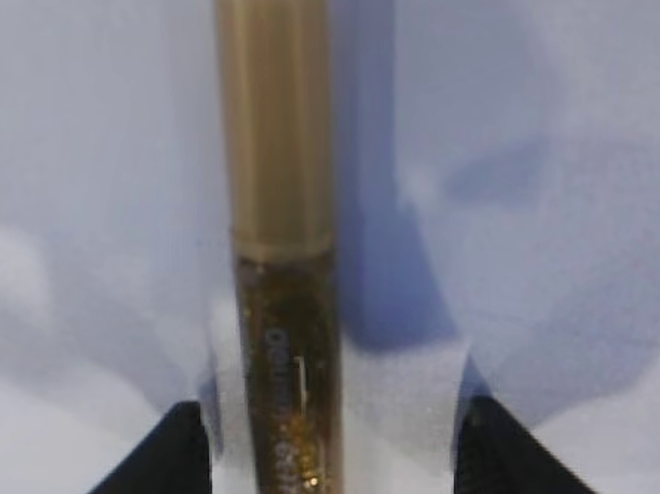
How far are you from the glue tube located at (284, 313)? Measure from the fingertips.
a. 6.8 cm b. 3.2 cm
b. 3.2 cm
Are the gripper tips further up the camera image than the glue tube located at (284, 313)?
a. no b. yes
a. no
